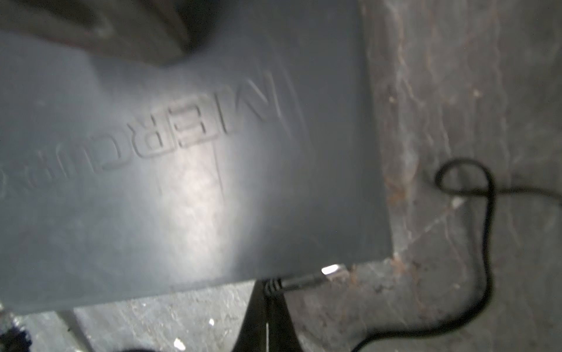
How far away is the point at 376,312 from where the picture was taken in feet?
0.303

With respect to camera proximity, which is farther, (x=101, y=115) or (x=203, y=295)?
(x=203, y=295)

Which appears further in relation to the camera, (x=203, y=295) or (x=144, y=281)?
(x=203, y=295)

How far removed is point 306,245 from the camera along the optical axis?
0.199 ft

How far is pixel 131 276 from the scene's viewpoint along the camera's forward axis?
0.241ft

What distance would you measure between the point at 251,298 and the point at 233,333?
0.147ft

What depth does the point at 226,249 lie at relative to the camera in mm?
65

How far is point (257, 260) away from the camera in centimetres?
6.4

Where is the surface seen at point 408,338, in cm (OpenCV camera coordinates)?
(6.6, 7.2, 9.3)

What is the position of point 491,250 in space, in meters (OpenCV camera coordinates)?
(0.090, 0.028, 0.080)

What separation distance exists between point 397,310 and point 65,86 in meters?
0.151

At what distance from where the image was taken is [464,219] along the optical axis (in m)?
0.078

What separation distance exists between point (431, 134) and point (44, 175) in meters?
0.140

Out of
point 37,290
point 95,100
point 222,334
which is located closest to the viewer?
point 95,100

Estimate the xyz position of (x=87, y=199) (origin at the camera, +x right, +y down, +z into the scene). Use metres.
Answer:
(-0.063, 0.007, 0.069)

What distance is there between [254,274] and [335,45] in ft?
0.219

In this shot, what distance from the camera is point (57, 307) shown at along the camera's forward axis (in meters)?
0.083

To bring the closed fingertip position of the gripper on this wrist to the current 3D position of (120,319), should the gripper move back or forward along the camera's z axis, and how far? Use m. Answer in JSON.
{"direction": "forward", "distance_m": 0.020}

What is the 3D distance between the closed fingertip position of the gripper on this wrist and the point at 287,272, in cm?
3.8

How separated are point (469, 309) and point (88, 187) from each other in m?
0.160

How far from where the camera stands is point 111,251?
2.84 inches

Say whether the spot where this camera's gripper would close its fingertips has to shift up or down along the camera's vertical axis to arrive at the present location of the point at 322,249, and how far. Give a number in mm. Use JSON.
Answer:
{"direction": "up", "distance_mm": 29}

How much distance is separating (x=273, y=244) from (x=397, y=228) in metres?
0.056

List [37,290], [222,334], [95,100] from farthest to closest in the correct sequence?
[222,334] > [37,290] > [95,100]

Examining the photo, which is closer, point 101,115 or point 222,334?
point 101,115

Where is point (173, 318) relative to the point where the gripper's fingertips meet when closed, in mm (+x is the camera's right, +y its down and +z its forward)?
(-52, 23, 15)

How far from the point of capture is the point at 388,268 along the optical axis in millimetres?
87
